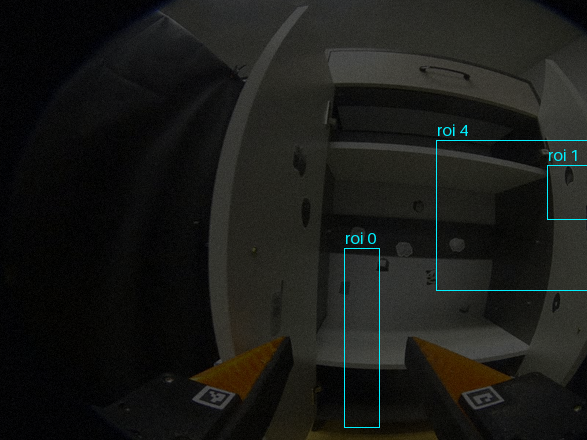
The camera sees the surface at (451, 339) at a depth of 37.3 centimetres.
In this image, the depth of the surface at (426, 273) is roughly 53.9 centimetres.
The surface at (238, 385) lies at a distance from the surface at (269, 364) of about 2.6 centimetres.
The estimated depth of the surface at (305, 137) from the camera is 25.9 centimetres.
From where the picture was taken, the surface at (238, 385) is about 8.2 centimetres away.
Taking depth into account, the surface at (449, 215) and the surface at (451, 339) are 37.3 centimetres apart.
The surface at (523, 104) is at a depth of 26.1 centimetres.
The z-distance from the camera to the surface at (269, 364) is 10.4 centimetres.
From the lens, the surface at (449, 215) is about 53.0 centimetres away.
